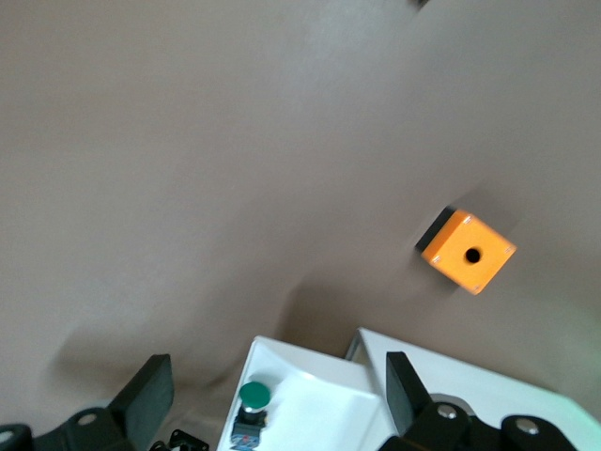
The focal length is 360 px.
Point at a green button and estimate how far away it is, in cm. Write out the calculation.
Pixel: (255, 395)
Opposite edges: (239, 395), (269, 395)
Size in the image = 269 − 239 = 30 px
Actual size ≈ 3.6 cm
Depth = focal length × actual size ÷ size in the image = 360 × 3.6 ÷ 30 = 43.2 cm
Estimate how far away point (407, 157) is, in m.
0.47
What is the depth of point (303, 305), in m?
0.52
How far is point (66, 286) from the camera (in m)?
0.50
